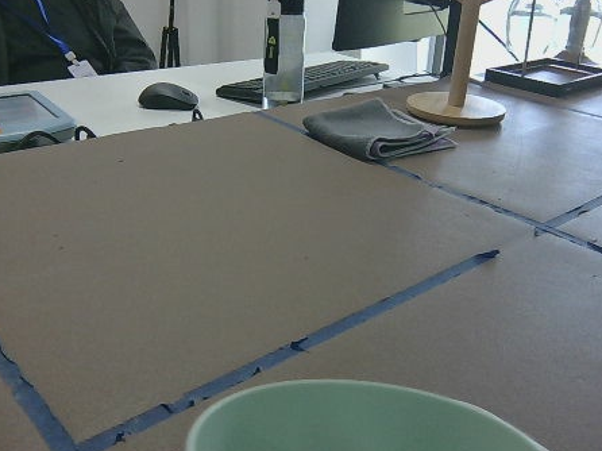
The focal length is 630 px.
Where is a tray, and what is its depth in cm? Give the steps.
Pixel: (550, 77)
Opposite edges: (498, 67), (600, 85)
Span in the image = sqrt((600 - 498)**2 + (85 - 67)**2) = 104 px
Actual span ~ 16.8 cm
Depth = focal length * actual span / span in the image = 630 * 16.8 / 104 = 101.8 cm
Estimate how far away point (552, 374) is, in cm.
33.8
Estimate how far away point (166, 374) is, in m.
0.321
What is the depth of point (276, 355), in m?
0.340
